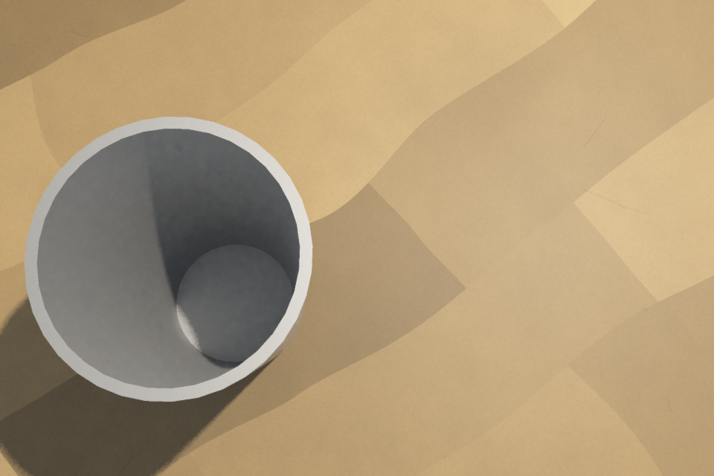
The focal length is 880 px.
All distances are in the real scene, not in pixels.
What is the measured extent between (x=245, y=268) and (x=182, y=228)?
0.124 ft

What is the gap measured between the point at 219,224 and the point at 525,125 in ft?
0.396

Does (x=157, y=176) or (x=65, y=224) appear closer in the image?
(x=65, y=224)

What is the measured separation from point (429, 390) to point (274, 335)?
0.120 meters

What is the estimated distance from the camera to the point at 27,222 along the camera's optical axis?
1.065ft

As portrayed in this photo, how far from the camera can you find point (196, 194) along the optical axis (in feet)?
0.860

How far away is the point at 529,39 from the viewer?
33.5cm

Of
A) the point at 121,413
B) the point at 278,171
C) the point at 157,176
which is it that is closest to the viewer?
the point at 278,171

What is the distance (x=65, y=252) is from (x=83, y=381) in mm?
104

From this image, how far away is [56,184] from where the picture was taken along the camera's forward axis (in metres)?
0.212

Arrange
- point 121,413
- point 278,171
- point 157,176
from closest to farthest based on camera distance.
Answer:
point 278,171 → point 157,176 → point 121,413

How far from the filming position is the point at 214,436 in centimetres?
31.0

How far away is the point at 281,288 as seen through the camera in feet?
1.034

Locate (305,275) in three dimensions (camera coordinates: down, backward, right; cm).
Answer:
(0.9, -20.8, -1.2)

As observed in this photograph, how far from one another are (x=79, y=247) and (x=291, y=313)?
6.5 centimetres

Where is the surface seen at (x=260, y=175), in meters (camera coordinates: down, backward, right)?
(-0.016, -0.224, -0.025)

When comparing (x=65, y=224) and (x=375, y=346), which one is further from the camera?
(x=375, y=346)

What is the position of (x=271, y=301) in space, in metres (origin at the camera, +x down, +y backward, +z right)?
(0.023, -0.314, -0.030)

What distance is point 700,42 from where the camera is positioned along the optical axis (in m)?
0.334

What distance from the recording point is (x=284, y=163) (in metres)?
0.327

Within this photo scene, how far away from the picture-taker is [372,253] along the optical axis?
321mm

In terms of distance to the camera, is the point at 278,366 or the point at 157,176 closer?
the point at 157,176

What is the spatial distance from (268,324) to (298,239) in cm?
10.8
